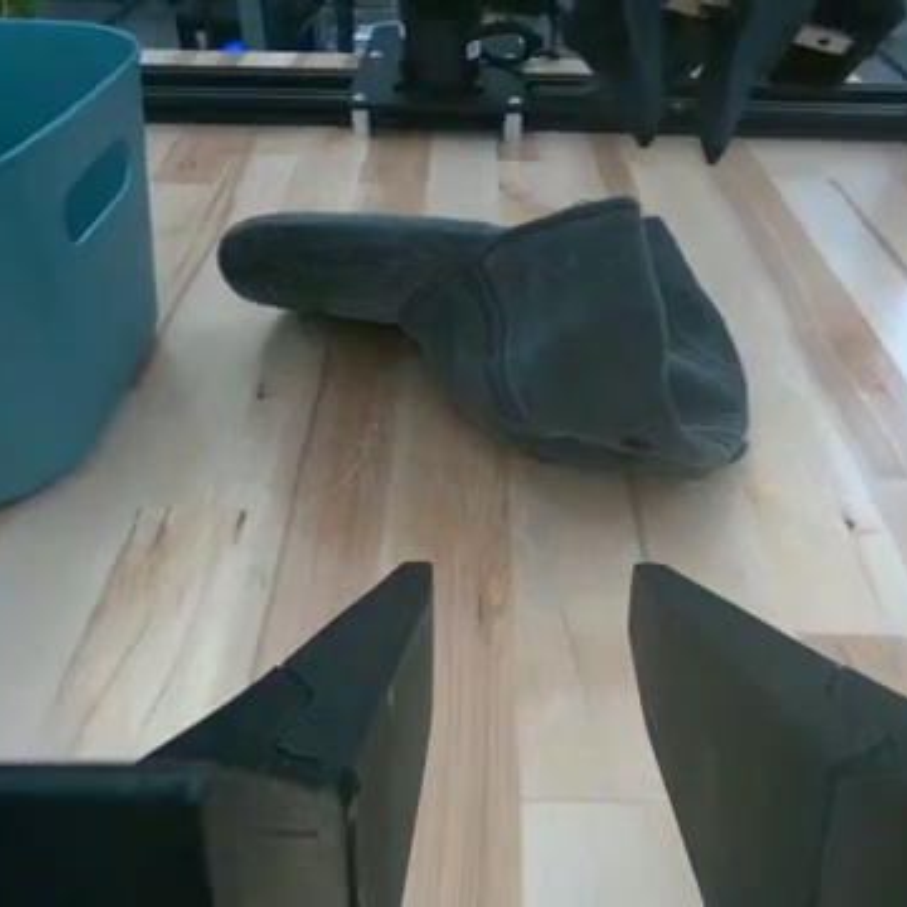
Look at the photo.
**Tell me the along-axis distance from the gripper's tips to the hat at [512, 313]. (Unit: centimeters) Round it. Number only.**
17

